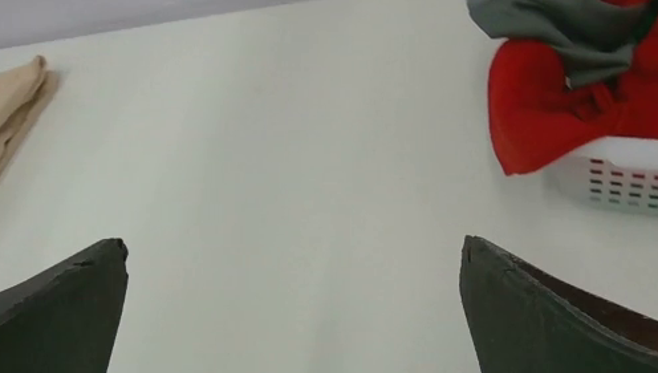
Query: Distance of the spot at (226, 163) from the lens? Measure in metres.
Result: ~0.510 m
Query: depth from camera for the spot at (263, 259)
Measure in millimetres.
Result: ~432 mm
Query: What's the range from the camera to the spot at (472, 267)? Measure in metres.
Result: ~0.140 m
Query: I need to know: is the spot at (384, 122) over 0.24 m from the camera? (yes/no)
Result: Yes
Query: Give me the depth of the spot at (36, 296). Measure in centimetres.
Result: ~9.8 cm
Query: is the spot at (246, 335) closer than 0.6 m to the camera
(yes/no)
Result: Yes
